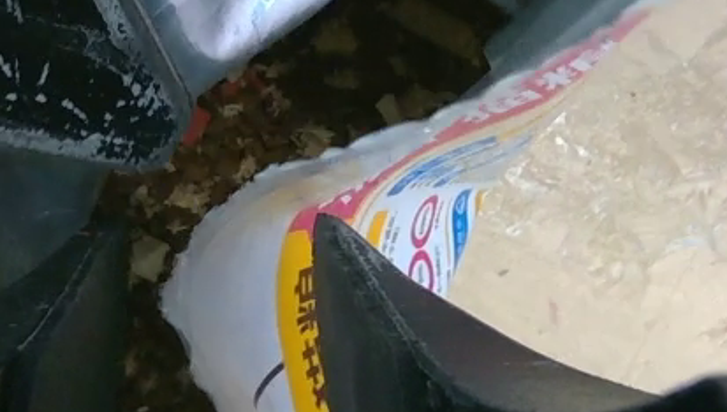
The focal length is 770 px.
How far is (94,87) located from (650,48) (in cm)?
36.9

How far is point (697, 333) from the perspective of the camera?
456 millimetres

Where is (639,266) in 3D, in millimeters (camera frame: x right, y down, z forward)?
(143, 31, 442)

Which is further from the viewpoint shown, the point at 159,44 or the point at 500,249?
the point at 500,249

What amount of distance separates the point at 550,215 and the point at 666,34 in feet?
0.35

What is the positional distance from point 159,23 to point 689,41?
37.1 centimetres

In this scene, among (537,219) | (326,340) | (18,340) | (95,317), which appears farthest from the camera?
(537,219)

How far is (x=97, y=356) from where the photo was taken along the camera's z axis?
109 mm

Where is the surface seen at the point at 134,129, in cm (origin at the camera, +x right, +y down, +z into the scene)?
(-3.0, -1.0, 9.7)

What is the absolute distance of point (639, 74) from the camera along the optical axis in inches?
16.21

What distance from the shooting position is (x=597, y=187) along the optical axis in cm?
42.7

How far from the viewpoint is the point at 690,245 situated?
44.1 cm

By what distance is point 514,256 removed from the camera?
43.4 cm

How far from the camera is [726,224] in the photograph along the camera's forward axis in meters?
0.44

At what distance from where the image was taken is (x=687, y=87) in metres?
0.42

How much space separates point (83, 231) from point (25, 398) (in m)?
0.06

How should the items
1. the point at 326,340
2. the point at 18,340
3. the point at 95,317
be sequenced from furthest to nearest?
1. the point at 326,340
2. the point at 95,317
3. the point at 18,340

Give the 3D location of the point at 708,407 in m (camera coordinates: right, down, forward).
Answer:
(0.015, 0.009, 0.038)

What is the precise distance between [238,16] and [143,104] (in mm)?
17

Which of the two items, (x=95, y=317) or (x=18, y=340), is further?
(x=95, y=317)

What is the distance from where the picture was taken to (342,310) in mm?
114

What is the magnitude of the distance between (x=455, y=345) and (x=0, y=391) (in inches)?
1.91

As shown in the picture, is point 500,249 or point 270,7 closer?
point 270,7
